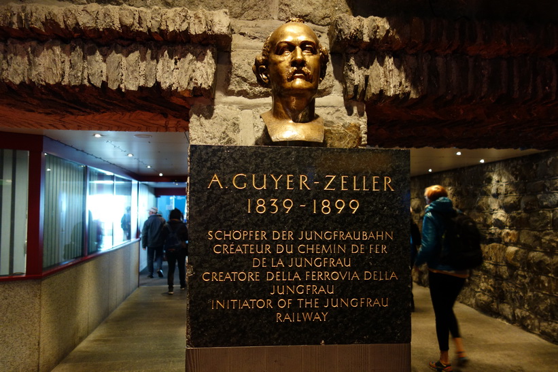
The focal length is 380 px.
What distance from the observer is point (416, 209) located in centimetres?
691

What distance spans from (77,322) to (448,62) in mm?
3971

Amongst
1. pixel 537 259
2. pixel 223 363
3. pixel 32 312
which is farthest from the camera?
pixel 537 259

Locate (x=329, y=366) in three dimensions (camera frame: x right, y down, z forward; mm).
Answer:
(162, 580, 1233)

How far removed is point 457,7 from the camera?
1.64 metres

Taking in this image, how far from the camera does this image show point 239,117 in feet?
5.19

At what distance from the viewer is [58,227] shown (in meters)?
3.70

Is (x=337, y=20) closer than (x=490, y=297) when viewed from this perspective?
Yes

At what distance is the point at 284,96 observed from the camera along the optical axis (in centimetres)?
145

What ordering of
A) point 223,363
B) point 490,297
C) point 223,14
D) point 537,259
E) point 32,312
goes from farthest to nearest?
point 490,297 → point 537,259 → point 32,312 → point 223,14 → point 223,363

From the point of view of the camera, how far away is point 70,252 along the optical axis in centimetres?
393

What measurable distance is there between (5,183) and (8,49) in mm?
2155

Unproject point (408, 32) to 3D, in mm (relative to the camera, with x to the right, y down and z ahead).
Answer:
(519, -617, 1537)

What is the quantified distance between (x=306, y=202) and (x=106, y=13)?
103cm

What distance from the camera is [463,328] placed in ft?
13.9

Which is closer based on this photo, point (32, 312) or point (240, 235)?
point (240, 235)

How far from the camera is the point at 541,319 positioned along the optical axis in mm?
3910

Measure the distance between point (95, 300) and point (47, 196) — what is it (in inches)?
59.9

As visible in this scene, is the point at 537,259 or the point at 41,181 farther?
the point at 537,259

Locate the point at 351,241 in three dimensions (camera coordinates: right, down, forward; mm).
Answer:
(241, 184, 1278)

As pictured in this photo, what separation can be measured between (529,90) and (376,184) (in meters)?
0.85

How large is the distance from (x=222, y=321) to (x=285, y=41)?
1009 millimetres

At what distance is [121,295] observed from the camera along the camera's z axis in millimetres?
5562
